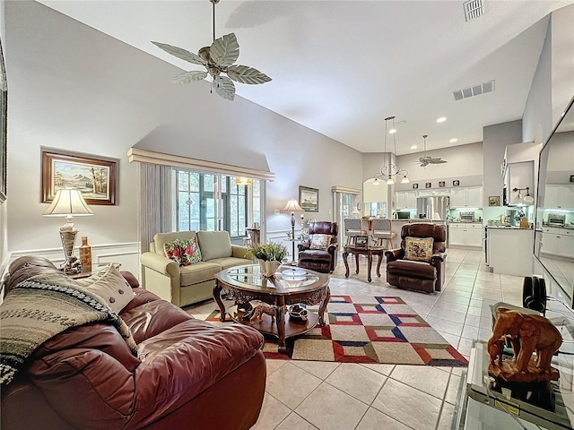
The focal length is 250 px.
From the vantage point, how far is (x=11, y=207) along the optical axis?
8.63 feet

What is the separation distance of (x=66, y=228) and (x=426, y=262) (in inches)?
185

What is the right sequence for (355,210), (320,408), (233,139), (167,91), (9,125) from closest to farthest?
(320,408)
(9,125)
(167,91)
(233,139)
(355,210)

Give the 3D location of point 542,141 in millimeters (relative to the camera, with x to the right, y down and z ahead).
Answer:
(4057, -1177, 3986)

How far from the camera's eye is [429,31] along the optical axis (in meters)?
3.12

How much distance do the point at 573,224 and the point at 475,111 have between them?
570cm

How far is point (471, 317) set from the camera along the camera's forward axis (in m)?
2.92

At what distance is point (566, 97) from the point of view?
294 centimetres

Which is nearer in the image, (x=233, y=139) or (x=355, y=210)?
(x=233, y=139)

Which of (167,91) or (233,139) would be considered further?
(233,139)

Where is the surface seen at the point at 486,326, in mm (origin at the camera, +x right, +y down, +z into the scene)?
(1474, 825, 1852)

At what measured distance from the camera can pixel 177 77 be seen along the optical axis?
249cm

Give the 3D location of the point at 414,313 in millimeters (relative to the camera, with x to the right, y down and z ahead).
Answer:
(1561, 1211, 3062)

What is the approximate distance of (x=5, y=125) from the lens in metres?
2.21

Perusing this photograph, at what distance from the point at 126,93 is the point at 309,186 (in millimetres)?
4425

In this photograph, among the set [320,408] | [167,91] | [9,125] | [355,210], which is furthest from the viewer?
[355,210]

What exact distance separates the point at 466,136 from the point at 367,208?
12.2 feet

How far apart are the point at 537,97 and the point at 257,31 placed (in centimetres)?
459

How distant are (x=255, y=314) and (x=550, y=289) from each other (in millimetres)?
3046

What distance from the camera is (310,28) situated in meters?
3.05

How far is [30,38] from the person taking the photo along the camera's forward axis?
2.72 meters

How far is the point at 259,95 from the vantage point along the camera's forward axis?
192 inches
